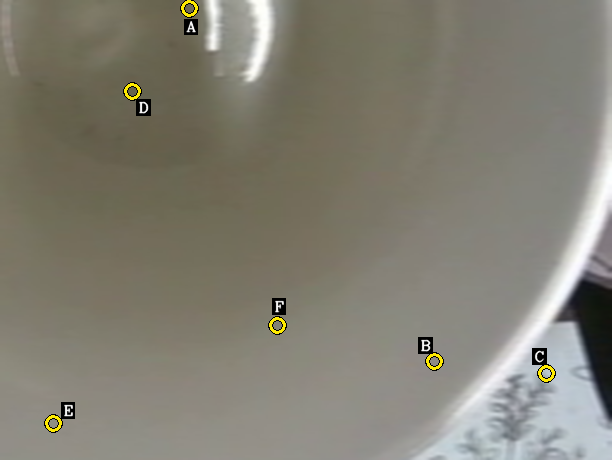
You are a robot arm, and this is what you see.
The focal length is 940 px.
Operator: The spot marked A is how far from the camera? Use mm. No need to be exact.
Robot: 126 mm
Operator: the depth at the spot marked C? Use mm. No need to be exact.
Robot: 236 mm
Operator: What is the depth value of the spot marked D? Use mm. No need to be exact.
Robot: 125 mm
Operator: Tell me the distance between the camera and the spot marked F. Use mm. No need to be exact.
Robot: 96 mm
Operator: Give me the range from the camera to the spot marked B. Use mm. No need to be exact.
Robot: 87 mm
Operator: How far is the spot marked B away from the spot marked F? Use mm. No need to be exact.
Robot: 17 mm
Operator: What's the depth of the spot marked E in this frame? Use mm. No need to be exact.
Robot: 82 mm
